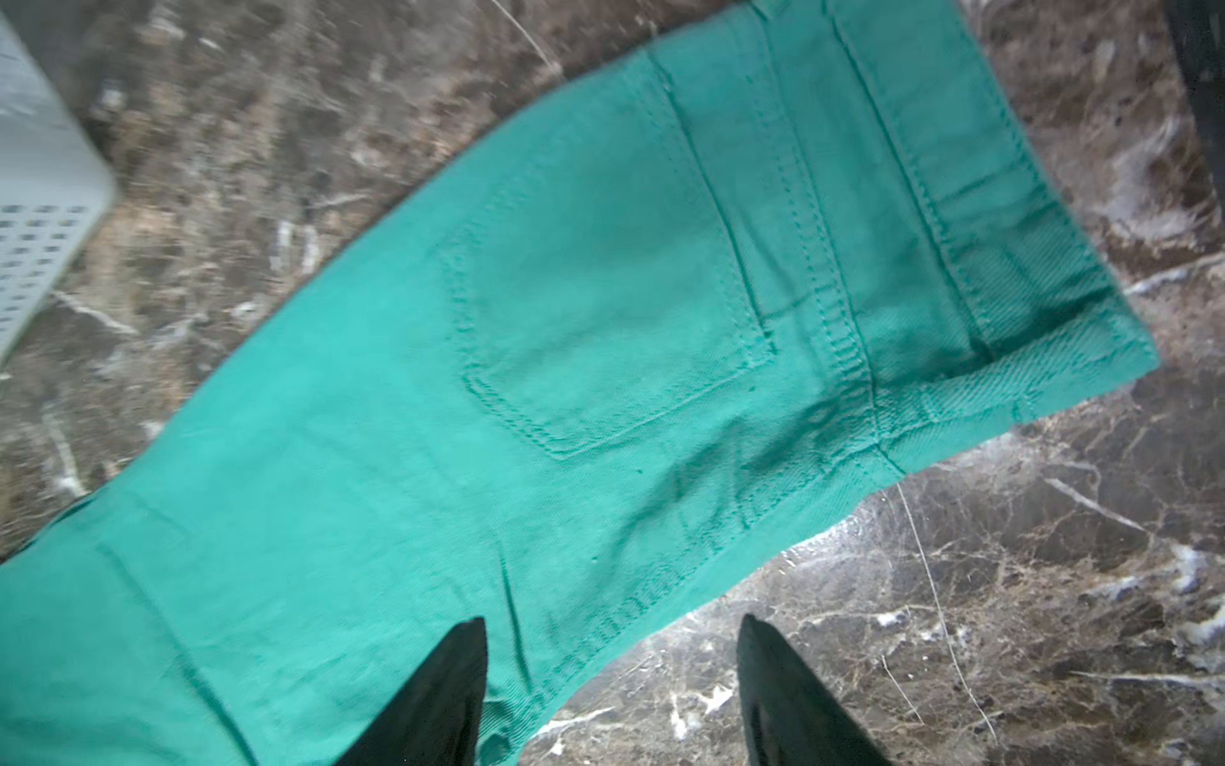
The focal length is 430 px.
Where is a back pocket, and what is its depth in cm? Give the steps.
Location: (606, 320)
Edges: (455, 320), (716, 206)
Span in the image = √((716 - 455)² + (320 - 206)²) = 285 px
True span ≈ 14.0 cm
Depth = focal length × true span / span in the image = 430 × 14.0 / 285 = 21.1 cm
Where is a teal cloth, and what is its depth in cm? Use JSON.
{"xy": [755, 277], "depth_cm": 19.1}
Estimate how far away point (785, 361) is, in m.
0.192
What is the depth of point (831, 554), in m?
0.208
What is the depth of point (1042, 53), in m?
0.161
